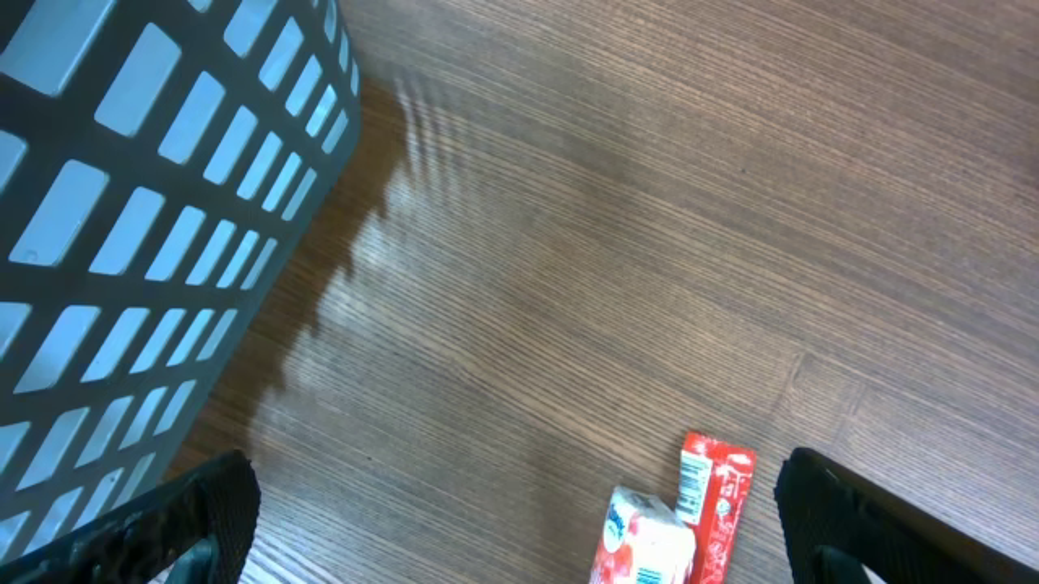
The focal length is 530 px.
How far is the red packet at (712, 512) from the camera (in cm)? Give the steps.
Real span ≈ 3.1 cm
Edges: (677, 505), (737, 518)
Span in pixels = √((737 - 677)² + (518 - 505)²) = 61 px
Depth = focal length × real span / span in pixels = 530 × 3.1 / 61 = 26.9 cm
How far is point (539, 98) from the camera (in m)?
0.299
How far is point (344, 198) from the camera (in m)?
0.294
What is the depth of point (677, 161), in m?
0.295
